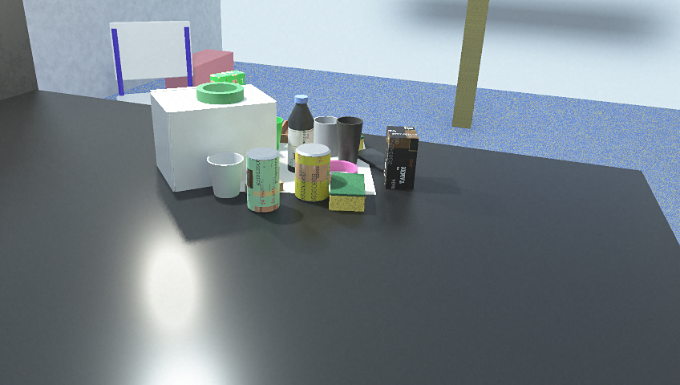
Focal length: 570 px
Question: Please report the distance between the lens and the spot at pixel (167, 232). Give it in centimetres.
Answer: It's roughly 108 centimeters from the lens.

Question: which of the cup at (349, 138) and the sponge at (347, 192) does the camera see from farther away
Answer: The cup is further away.

Question: is the camera less than 200 centimeters away from the can at (262, 180)
Answer: yes

